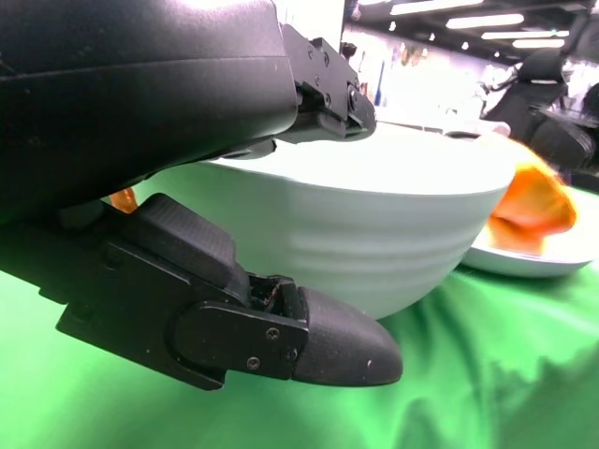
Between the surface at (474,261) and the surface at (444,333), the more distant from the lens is the surface at (474,261).
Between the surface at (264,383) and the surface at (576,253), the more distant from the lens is the surface at (576,253).
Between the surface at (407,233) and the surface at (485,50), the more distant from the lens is the surface at (485,50).
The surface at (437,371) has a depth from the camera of 18.0 cm.
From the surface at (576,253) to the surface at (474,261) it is 10.3 cm.
